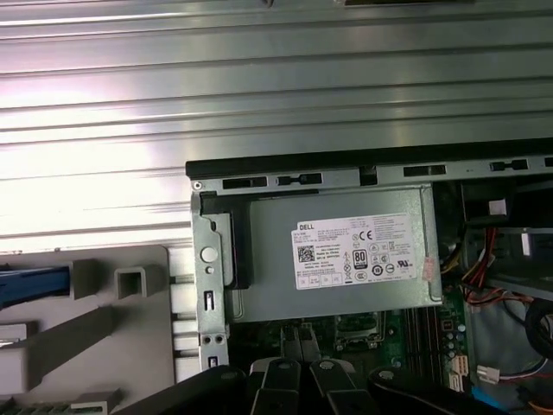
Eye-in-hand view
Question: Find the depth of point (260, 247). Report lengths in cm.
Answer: ~21.6 cm

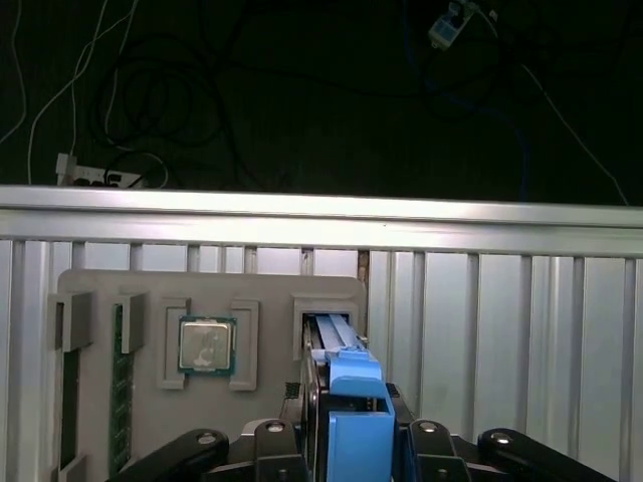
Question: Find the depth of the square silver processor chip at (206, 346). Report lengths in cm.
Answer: ~25.6 cm

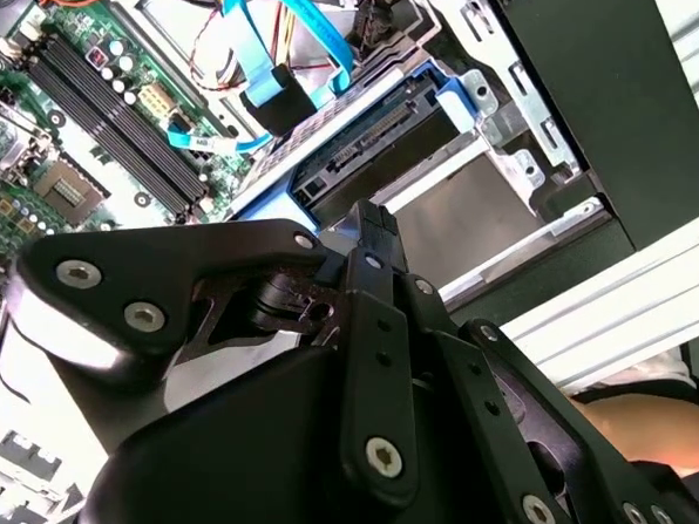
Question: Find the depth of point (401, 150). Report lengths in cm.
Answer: ~17.7 cm

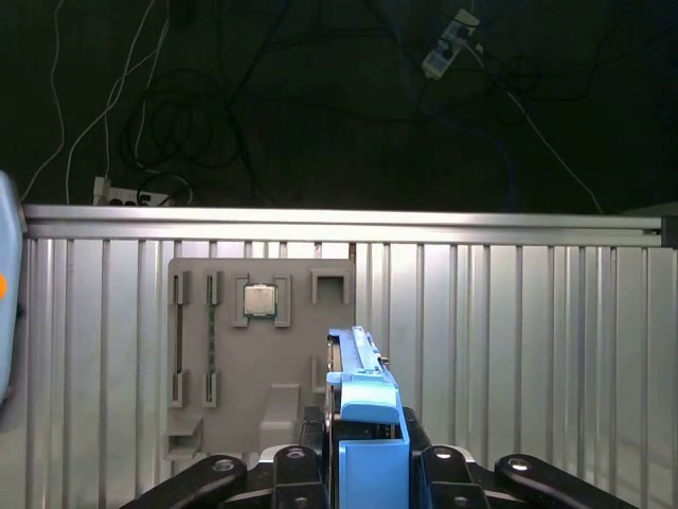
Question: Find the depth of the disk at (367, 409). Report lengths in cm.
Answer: ~13.1 cm

